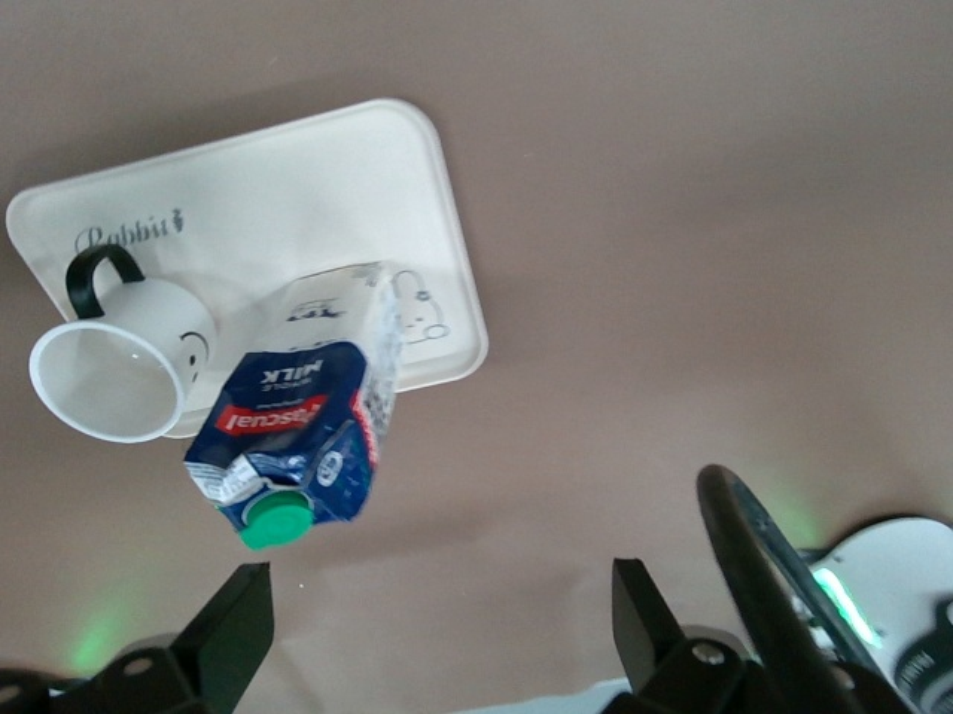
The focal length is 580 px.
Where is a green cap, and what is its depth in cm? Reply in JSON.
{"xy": [279, 519], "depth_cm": 23.6}
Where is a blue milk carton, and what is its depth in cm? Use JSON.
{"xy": [283, 457], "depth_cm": 23.7}
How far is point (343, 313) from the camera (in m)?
0.356
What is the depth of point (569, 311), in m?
0.465
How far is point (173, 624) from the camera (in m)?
0.653
